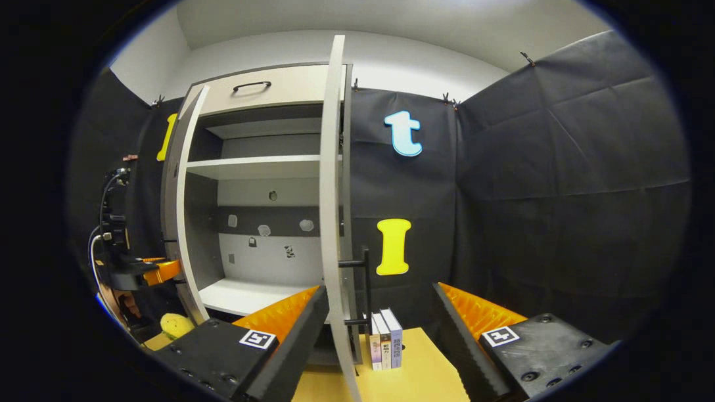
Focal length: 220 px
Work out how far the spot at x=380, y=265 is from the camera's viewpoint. 45.4 cm
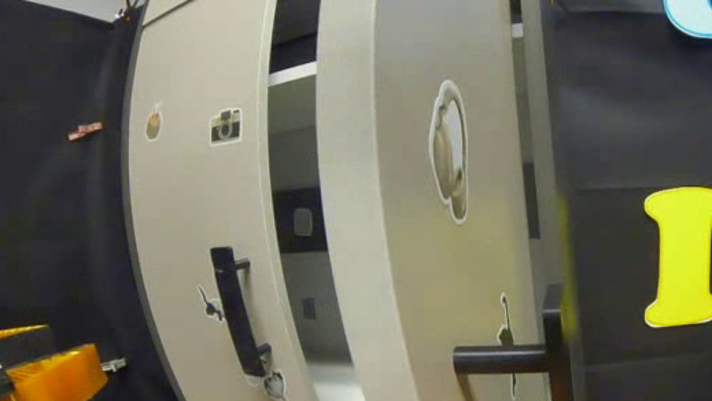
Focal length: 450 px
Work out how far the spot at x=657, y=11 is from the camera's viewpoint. 29.5 cm
